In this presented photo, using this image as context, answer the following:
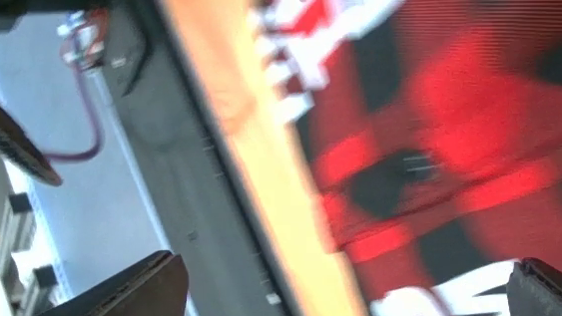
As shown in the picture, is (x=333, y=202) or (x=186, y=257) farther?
(x=186, y=257)

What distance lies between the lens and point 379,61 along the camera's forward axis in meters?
0.251

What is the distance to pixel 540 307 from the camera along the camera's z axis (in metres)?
0.117

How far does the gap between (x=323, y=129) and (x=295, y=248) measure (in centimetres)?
10.7

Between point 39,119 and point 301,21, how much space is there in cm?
56.1

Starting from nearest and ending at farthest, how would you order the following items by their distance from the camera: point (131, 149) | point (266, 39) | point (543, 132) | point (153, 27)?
point (543, 132)
point (266, 39)
point (153, 27)
point (131, 149)

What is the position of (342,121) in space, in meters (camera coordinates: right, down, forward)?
(0.028, -0.016, 0.280)

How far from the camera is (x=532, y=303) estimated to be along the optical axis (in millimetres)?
123

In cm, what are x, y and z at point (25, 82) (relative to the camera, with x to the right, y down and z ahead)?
(-29.8, -8.8, 79.8)

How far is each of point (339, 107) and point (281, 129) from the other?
0.091 m

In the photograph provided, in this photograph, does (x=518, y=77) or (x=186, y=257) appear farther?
(x=186, y=257)

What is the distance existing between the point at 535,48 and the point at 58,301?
816 mm

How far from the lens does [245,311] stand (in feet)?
1.450

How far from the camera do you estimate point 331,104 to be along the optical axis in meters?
0.286

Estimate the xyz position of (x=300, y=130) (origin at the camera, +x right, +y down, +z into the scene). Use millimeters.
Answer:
(11, -13, 317)

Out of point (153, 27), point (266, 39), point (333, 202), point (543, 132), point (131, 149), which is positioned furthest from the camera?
point (131, 149)

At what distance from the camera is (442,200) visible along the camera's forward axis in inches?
9.16

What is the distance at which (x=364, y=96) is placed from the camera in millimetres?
264

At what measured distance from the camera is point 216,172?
44.1 centimetres

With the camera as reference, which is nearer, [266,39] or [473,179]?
[473,179]

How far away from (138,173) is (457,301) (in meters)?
0.367

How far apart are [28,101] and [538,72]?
725 mm

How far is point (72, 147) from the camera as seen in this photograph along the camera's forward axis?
691mm
